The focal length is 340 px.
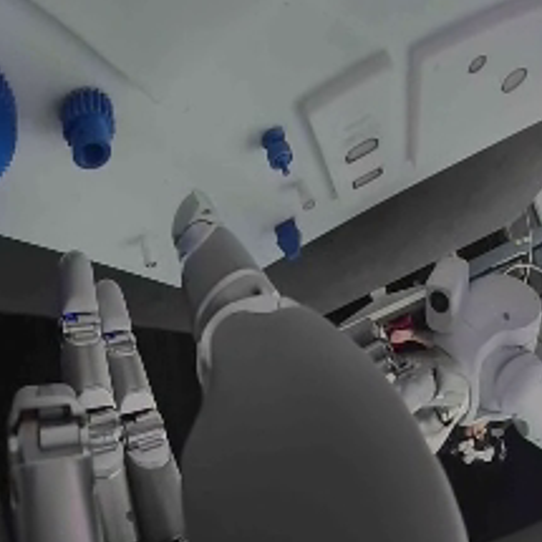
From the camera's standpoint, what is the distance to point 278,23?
0.424ft

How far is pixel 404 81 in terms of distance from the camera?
0.618 ft

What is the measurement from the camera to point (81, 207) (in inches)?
6.62

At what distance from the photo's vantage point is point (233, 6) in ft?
0.354

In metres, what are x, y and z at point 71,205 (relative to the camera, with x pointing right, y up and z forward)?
(-0.106, 0.033, 0.163)

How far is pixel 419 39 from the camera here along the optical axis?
0.163 meters

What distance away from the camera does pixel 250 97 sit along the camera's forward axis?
6.30 inches

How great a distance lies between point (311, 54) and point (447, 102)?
111 mm

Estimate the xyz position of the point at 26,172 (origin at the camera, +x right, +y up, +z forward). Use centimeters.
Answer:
(-11.0, 4.2, 13.0)

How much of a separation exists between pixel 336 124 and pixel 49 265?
0.660 feet

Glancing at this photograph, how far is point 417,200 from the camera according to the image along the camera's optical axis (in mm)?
365

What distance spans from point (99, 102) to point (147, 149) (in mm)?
42

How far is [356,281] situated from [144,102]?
0.480 meters

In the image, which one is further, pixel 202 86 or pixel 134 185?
pixel 134 185

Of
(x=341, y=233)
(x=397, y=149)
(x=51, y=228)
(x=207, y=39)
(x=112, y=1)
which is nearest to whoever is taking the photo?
(x=112, y=1)

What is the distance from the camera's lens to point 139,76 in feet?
0.377

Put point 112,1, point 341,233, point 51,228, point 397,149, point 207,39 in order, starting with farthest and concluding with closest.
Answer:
point 341,233 > point 397,149 > point 51,228 > point 207,39 > point 112,1

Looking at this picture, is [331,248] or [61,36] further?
[331,248]

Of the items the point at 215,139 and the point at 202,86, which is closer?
the point at 202,86

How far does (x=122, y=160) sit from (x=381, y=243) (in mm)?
363

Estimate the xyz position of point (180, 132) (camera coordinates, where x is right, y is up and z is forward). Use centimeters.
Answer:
(-4.2, 5.6, 16.0)

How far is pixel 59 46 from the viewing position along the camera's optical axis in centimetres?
9.6

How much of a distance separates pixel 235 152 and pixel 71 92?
0.095 meters
